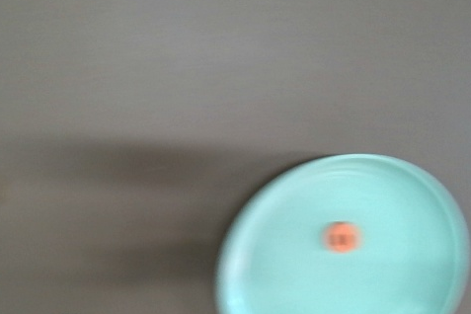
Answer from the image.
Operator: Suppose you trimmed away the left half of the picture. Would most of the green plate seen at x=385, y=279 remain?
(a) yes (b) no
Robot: (a) yes
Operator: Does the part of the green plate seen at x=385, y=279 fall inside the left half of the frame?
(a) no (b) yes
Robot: (a) no
